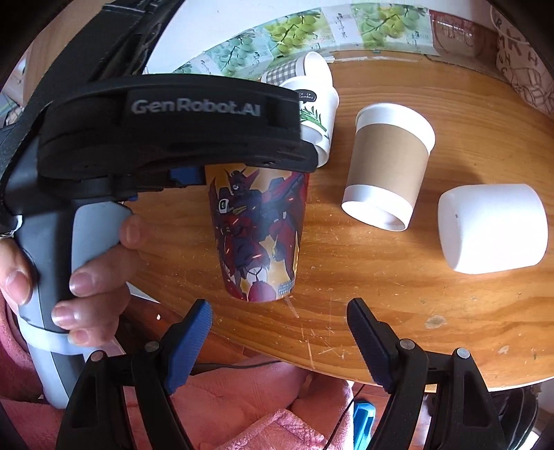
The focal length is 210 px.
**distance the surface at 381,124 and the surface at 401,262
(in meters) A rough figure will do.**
0.11 m.

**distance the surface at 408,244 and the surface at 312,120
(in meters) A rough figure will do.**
0.14 m.

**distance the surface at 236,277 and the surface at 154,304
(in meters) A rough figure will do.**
1.51 m.

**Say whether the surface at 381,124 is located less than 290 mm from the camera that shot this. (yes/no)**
Yes.

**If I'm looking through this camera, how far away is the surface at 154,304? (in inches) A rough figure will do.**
51 in.

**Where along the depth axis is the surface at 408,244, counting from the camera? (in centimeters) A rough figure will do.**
15 cm.

